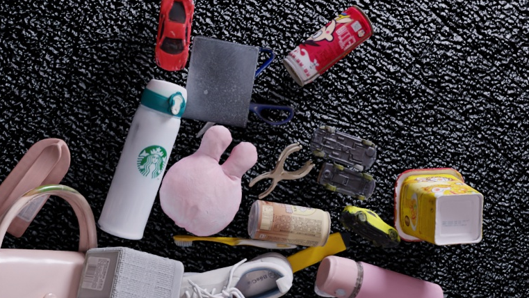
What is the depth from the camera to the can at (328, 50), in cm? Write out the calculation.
Opposite edges: (290, 75), (366, 16)
Physical size parallel to the image plane ≈ 14.2 cm
Apparent size = sqrt((366 - 290)^2 + (75 - 16)^2) = 96 px
Focal length ≈ 640 px
Distance from the camera = focal length * physical size / apparent size = 640 * 14.2 / 96 = 94.7 cm
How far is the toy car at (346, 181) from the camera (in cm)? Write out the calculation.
Opposite edges: (319, 172), (374, 189)
Physical size parallel to the image plane ≈ 9.0 cm
Apparent size = sqrt((374 - 319)^2 + (189 - 172)^2) = 58 px
Distance from the camera = focal length * physical size / apparent size = 640 * 9.0 / 58 = 99.3 cm
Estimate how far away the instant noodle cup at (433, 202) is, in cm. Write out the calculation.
Opposite edges: (394, 206), (482, 206)
Physical size parallel to the image plane ≈ 13.5 cm
Apparent size = 482 - 394 = 88 px
Distance from the camera = focal length * physical size / apparent size = 640 * 13.5 / 88 = 98.2 cm
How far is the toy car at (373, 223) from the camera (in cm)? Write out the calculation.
Opposite edges: (342, 210), (399, 242)
Physical size parallel to the image plane ≈ 10.3 cm
Apparent size = sqrt((399 - 342)^2 + (242 - 210)^2) = 65 px
Distance from the camera = focal length * physical size / apparent size = 640 * 10.3 / 65 = 101.4 cm
